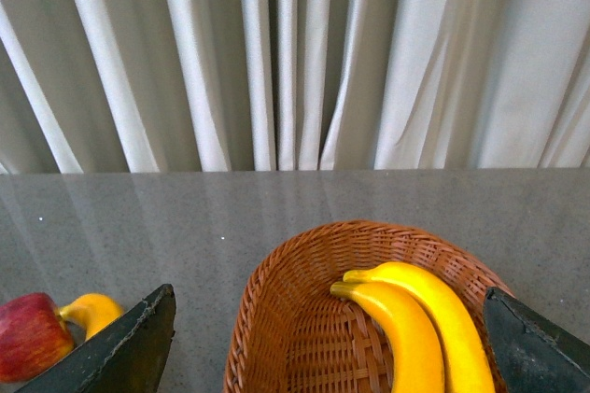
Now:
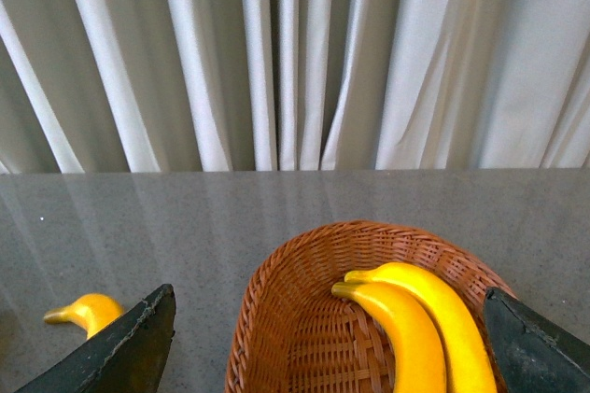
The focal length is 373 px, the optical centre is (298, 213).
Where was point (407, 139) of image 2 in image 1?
[406, 139]
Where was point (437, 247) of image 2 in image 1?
[435, 247]
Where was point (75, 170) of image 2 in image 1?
[74, 170]
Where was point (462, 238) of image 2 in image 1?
[461, 238]
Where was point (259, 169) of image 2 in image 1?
[257, 169]
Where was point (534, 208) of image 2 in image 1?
[532, 208]
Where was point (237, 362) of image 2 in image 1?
[236, 362]
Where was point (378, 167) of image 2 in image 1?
[377, 167]
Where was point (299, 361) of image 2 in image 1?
[297, 361]
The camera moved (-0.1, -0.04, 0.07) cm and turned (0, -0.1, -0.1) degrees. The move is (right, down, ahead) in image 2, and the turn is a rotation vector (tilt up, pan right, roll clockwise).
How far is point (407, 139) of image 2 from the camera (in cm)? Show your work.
In image 1: (406, 139)
Lens distortion: small
With the camera's turn undone = (406, 139) rotated by (0, 0.1, 0.1) degrees = (407, 139)
Parallax in x = 407 - 407 = 0 px, too small to triangulate
Estimated depth ≈ 63.2 cm
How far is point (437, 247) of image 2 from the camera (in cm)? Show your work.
In image 1: (435, 247)
Lens distortion: small
With the camera's turn undone = (435, 247) rotated by (0, 0.1, 0.1) degrees = (436, 247)
Parallax in x = 436 - 437 = -1 px, too small to triangulate
Estimated depth ≈ 38.7 cm
